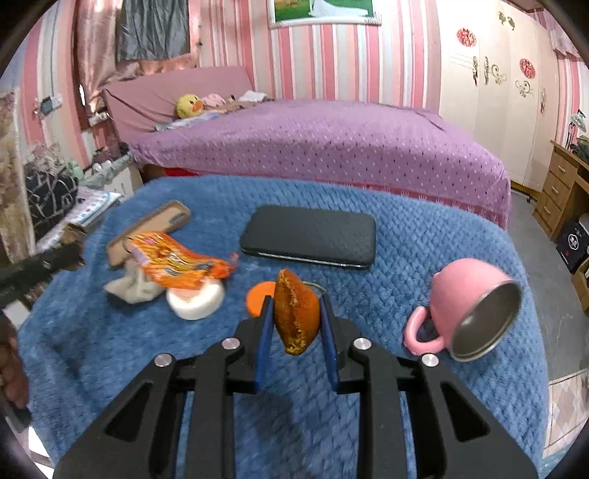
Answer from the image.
Which object, the white round lid at pixel (195,300) or the orange snack wrapper at pixel (177,260), has more distance to the camera? Answer in a sentence.
Answer: Comparing how far the white round lid at pixel (195,300) and the orange snack wrapper at pixel (177,260) are from the camera, the farther is the orange snack wrapper.
What is the distance between the camera and the black phone at pixel (311,236)? Answer in a sentence.
Answer: In this image, the depth of the black phone at pixel (311,236) is roughly 0.256 meters.
Can you estimate how far the white round lid at pixel (195,300) is from the pink mug at pixel (468,302)? Answer in a sentence.
Answer: A string stretched from the pink mug at pixel (468,302) to the white round lid at pixel (195,300) would measure 0.229 meters.
What's farther from the viewpoint: the surface at (309,402) or the white tissue at pixel (134,289)? Answer in a sentence.
Answer: Of the two, the surface at (309,402) and the white tissue at pixel (134,289), the farther is the white tissue at pixel (134,289).
What's the z-distance of the pink mug at pixel (468,302) from the camera? Answer in a sentence.
Answer: From where the picture was taken, the pink mug at pixel (468,302) is about 0.121 meters away.
In three-dimensional space, how far apart are the white tissue at pixel (134,289) and the black phone at pixel (311,236)? Answer in a sentence.
Answer: The segment joining the white tissue at pixel (134,289) and the black phone at pixel (311,236) has a length of 0.212 meters.
Camera-to-surface at (113,146) range? Answer in a sentence.
Answer: Measured from the camera, the surface at (113,146) is 1.043 meters away.
What's the depth of the surface at (200,359) in this frame? Answer in a sentence.
Answer: The photo places the surface at (200,359) at a depth of 0.064 meters.
